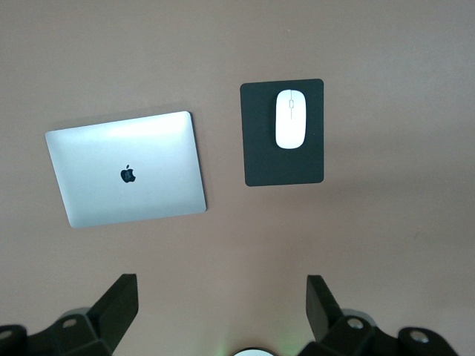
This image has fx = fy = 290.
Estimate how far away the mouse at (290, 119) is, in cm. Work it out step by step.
Actual size ≈ 11.2 cm
Edges: (290, 90), (290, 148)
Size in pixels = 148 - 90 = 58 px
Distance from the camera = focal length × actual size / size in pixels = 290 × 11.2 / 58 = 56.0 cm
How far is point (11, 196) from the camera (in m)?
0.623
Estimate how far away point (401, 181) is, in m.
0.602
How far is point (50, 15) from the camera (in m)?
0.545
